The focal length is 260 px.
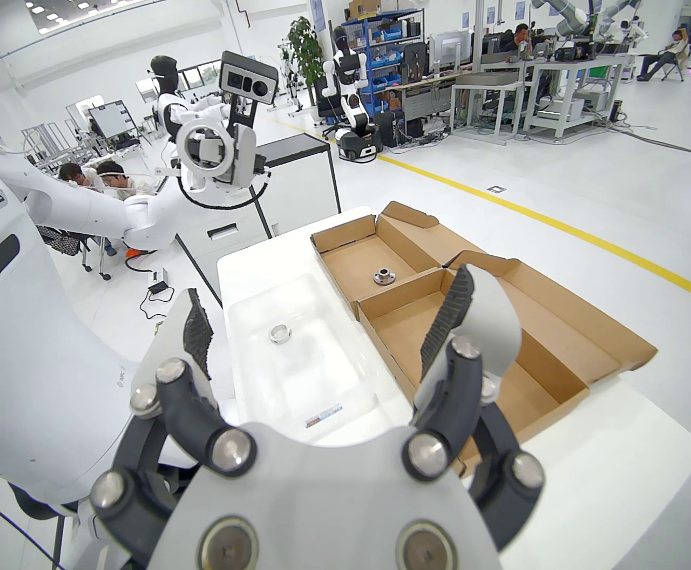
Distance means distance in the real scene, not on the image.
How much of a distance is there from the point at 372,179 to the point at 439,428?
131.49 inches

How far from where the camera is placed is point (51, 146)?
173.26 inches

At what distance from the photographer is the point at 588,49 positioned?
2695 millimetres

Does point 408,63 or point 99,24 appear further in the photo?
point 99,24

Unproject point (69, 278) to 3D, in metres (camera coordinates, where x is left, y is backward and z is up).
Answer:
(2.714, -2.567, -0.045)

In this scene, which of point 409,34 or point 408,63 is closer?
point 408,63

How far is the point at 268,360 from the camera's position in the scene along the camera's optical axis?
1.786 feet

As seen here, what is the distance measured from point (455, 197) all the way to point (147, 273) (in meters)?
2.927

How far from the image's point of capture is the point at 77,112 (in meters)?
4.793

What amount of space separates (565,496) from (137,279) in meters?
2.809

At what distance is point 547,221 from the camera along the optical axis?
192.4cm

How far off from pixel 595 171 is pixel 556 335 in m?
2.984

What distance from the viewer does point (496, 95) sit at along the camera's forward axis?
3.721 meters

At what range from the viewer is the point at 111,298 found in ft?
6.898

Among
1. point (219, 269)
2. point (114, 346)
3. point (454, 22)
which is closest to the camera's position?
point (219, 269)

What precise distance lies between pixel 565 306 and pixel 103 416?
855mm

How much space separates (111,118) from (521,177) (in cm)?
594.1

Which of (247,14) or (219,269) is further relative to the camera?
(247,14)

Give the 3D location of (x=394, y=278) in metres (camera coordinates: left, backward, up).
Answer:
(-0.154, -0.660, -0.011)

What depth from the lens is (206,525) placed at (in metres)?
0.046

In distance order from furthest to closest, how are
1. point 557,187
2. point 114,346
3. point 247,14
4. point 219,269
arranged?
point 247,14
point 557,187
point 114,346
point 219,269

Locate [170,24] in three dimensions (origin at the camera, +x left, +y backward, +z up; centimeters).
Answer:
(309.8, -461.0, 479.9)

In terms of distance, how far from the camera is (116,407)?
1.162 ft
